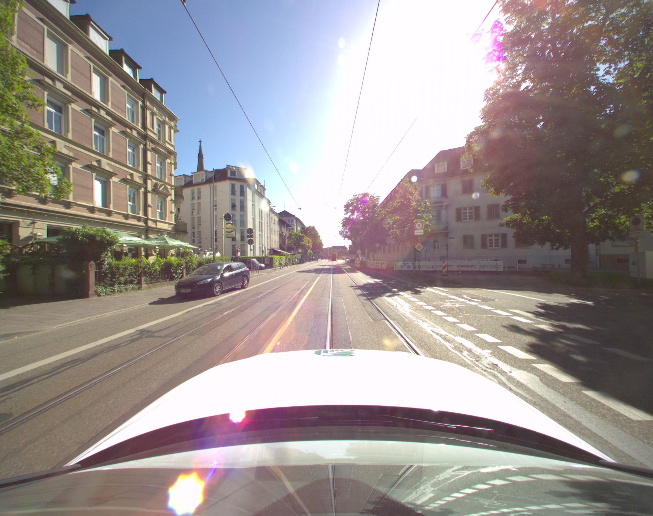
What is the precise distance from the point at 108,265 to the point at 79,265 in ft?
3.06

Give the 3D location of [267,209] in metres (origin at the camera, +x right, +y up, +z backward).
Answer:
(-15.38, 11.10, -58.84)

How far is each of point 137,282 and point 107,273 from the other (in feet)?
5.96

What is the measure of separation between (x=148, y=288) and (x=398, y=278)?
15310 mm

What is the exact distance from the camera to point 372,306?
7.60 meters

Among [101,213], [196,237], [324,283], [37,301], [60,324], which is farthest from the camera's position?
[196,237]

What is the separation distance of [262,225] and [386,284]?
4547cm

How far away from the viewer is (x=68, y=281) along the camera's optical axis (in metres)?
9.51

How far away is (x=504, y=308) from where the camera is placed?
7128mm

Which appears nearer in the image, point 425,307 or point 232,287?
point 425,307

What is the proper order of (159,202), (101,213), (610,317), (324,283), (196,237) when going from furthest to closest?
(196,237) > (159,202) > (101,213) > (324,283) > (610,317)

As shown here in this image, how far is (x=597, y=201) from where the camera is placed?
1209 centimetres

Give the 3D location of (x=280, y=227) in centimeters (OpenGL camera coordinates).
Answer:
(-1548, 859, -7420)

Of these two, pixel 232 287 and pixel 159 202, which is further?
pixel 159 202

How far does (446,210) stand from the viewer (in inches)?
1193

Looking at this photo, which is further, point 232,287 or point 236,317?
point 232,287

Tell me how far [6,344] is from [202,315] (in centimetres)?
357

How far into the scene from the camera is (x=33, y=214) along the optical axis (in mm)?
12852

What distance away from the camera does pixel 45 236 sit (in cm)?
1335

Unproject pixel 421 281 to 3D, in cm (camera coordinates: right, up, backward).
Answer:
(570, -153, -1535)

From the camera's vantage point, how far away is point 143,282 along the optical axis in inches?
490

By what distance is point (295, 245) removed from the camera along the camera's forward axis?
7711 centimetres

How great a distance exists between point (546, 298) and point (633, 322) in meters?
3.18
